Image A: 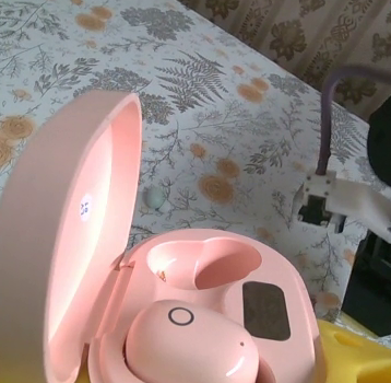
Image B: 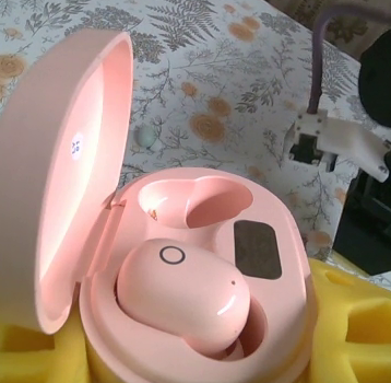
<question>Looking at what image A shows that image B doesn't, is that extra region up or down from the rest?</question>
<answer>up</answer>
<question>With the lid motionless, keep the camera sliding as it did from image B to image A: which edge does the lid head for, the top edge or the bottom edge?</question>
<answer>the bottom edge</answer>
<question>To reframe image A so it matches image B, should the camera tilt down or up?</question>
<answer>down</answer>
